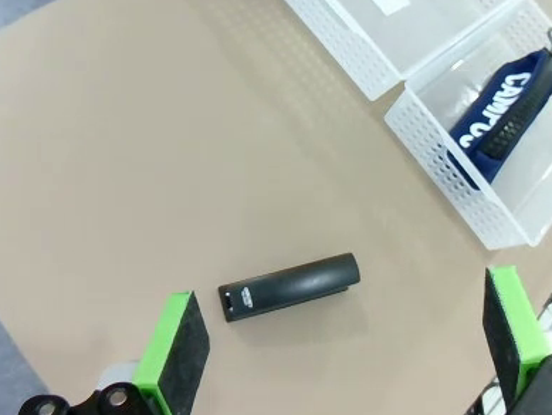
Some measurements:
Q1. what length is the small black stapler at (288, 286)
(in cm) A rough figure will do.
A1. I'd put the small black stapler at (288, 286) at 12 cm.

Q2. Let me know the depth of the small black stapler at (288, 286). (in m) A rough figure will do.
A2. I'd estimate 0.42 m.

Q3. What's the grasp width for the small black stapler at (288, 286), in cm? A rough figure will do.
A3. My estimate is 3 cm.

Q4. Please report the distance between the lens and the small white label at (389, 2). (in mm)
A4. That's 638 mm.

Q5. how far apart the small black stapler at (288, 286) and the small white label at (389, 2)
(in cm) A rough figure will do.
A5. roughly 40 cm

